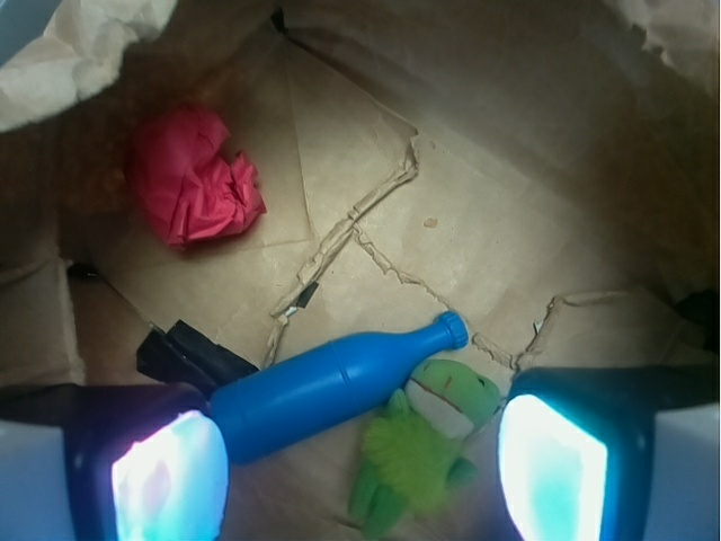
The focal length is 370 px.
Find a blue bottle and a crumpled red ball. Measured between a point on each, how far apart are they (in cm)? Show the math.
Blue bottle: pixel (328, 388), depth ≈ 14.9 cm
Crumpled red ball: pixel (193, 180), depth ≈ 14.0 cm
Offset across the image ≈ 9.6 cm
Depth offset = 14.9 - 14.0 = 0.9 cm
Distance = sqrt(offset across the image^2 + depth offset^2) = sqrt(9.6^2 + 0.9^2) = 9.6 cm
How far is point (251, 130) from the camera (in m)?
0.183
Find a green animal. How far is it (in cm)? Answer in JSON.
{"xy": [423, 444], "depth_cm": 14.2}
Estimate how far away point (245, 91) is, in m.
0.183
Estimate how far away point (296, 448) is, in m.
0.170
